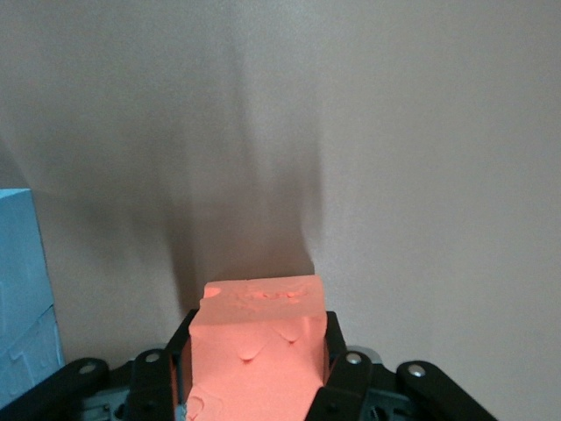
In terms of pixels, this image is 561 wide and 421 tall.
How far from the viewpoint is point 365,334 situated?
20.7 centimetres

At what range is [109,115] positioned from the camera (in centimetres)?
15.8

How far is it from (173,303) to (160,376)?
0.09 m

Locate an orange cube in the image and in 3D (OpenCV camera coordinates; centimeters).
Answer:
[256, 346], at (-1.0, 5.1, 13.0)

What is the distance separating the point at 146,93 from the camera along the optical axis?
0.519ft

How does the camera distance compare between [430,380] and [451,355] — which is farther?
[451,355]

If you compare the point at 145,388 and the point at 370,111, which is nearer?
the point at 145,388

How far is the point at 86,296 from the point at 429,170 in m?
0.20

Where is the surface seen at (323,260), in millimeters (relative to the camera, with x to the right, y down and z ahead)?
(23, 26, 191)

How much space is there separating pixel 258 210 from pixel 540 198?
0.558 feet

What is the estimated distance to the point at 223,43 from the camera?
15.8 cm

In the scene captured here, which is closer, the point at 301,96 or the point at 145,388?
the point at 145,388

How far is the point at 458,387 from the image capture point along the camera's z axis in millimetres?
100

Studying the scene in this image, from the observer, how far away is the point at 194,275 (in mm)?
183

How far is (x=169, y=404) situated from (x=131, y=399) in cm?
1.0

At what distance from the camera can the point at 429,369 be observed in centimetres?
10.6

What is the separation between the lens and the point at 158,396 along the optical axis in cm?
8.8

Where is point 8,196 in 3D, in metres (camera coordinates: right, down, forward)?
(-0.120, -0.008, 0.147)
